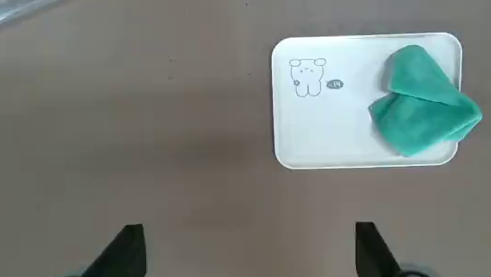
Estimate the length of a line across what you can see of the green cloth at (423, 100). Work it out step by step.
Actual span ≈ 13.7 cm
Edges: (383, 138), (448, 77)
Span in the image = √((448 − 383)² + (138 − 77)²) = 89 px
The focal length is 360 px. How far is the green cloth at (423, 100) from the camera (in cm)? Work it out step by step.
Depth = focal length × actual span ÷ span in the image = 360 × 13.7 ÷ 89 = 55.4 cm
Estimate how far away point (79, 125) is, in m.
0.612
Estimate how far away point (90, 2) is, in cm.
58.1
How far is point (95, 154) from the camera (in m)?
0.619
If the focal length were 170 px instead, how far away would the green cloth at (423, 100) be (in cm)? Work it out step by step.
Depth = focal length × actual span ÷ span in the image = 170 × 13.7 ÷ 89 = 26.2 cm
